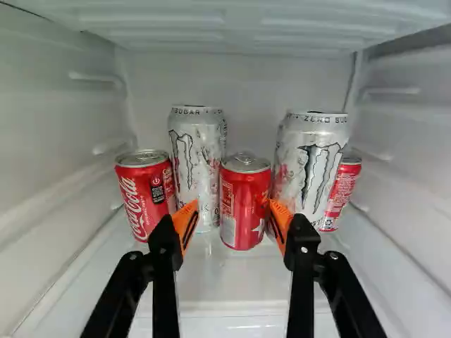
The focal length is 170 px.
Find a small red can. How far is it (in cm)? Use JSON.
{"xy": [349, 167], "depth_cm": 18.4}
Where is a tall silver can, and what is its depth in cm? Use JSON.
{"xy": [312, 137], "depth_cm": 14.1}
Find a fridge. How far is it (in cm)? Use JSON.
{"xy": [96, 72], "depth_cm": 20.3}
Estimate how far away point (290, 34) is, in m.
0.17
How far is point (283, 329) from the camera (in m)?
0.27
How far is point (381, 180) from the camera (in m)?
0.23
